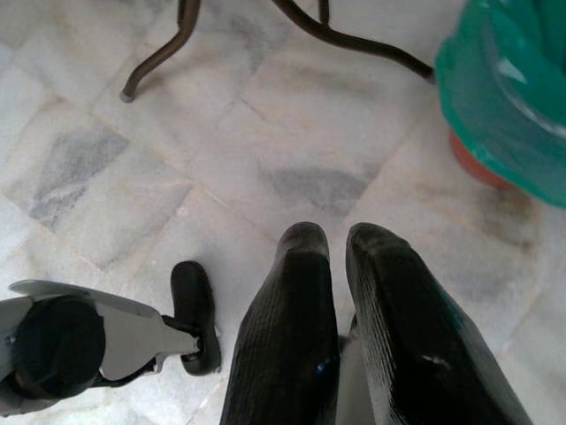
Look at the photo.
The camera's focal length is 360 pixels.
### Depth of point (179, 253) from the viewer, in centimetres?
68.2 centimetres

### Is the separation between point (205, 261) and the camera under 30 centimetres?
no

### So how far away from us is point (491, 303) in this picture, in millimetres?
597 millimetres

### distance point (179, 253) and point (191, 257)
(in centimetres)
2.5 centimetres

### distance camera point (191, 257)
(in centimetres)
67.7 centimetres

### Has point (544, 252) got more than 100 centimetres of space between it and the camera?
no

